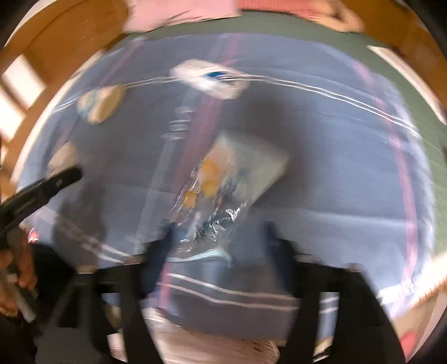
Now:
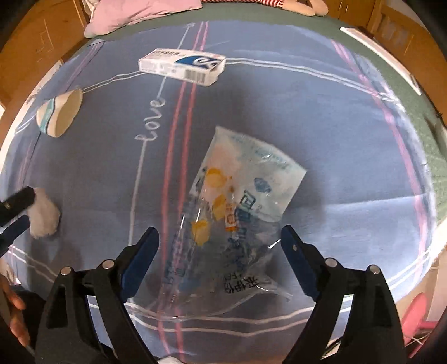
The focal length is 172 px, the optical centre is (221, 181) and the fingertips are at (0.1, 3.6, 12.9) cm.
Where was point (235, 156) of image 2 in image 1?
[232, 156]
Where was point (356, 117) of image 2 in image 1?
[358, 138]
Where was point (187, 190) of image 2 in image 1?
[188, 174]
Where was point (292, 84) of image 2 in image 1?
[302, 103]
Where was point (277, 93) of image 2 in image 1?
[285, 111]
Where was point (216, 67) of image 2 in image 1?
[235, 84]
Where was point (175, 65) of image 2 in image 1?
[203, 77]
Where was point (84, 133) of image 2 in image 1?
[122, 124]
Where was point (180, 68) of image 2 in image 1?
[207, 80]
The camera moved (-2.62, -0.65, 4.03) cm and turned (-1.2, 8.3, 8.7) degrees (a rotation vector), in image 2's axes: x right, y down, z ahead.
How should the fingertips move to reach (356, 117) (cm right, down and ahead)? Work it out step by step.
In image 1: (358, 138)
Lens distortion: too large to triangulate
Depth ≈ 17.1 cm
Right of the camera ≈ 18.7 cm
Down from the camera ≈ -8.9 cm
From the fingertips = (right, down, depth) - fingertips = (18.7, -8.9, 17.1) - (0.1, 3.6, 12.9) = (18.6, -12.5, 4.2) cm
Between the fingers? no
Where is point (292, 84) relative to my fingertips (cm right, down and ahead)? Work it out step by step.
In image 1: (302, 103)
Lens distortion: too large to triangulate
Depth ≈ 19.0 cm
Right of the camera ≈ 9.5 cm
Down from the camera ≈ -13.0 cm
From the fingertips = (right, down, depth) - fingertips = (9.5, -13.0, 19.0) - (0.1, 3.6, 12.9) = (9.4, -16.6, 6.1) cm
Between the fingers? no
